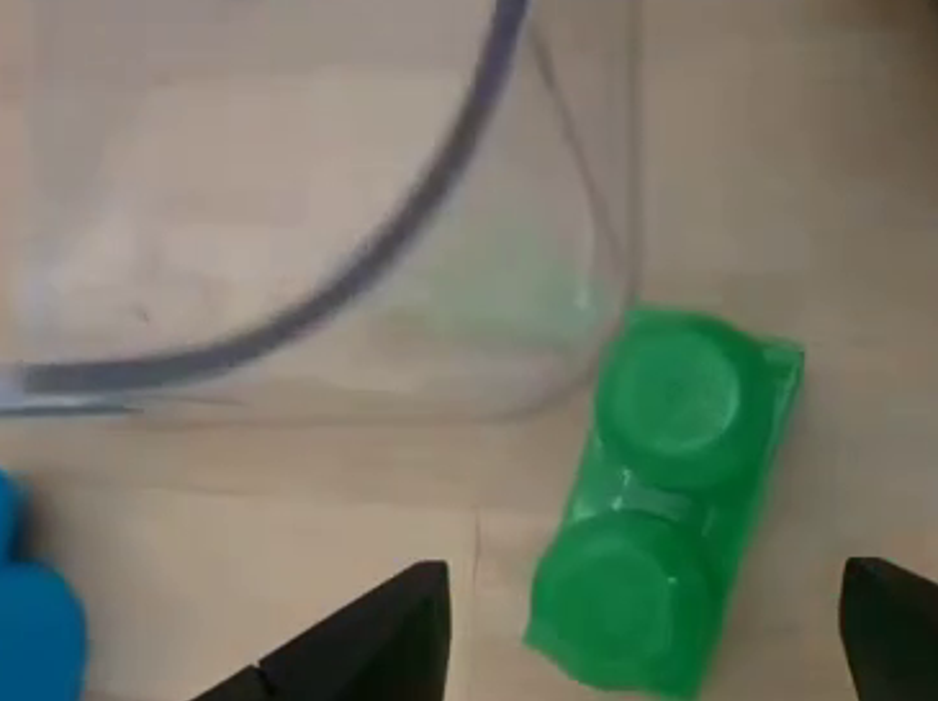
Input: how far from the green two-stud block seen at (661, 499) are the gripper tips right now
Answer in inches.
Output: around 1 inch
